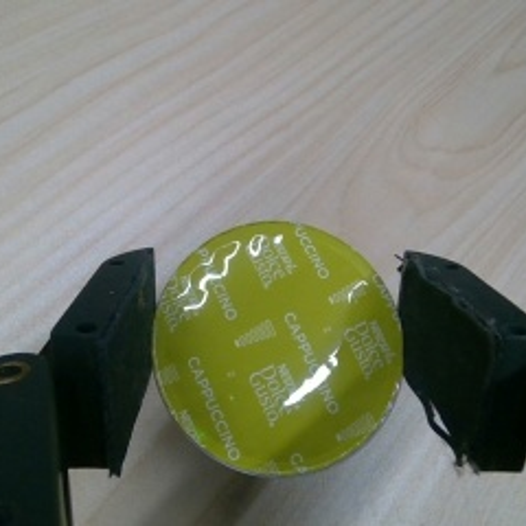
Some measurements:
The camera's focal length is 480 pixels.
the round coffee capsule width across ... 48 millimeters.
